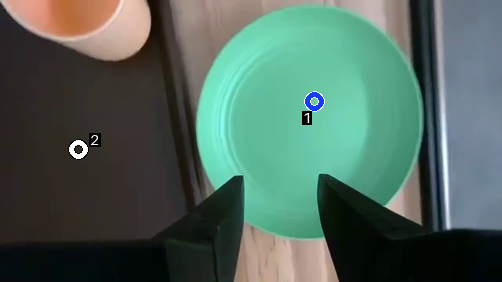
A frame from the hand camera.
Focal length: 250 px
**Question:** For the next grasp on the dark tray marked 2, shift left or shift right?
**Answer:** Left

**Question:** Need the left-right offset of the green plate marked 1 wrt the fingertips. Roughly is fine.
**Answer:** Right by 60 millimetres

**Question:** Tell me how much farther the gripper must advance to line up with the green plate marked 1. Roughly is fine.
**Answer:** 203 millimetres

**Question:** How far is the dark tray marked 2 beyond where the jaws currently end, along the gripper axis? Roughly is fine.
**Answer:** 151 millimetres

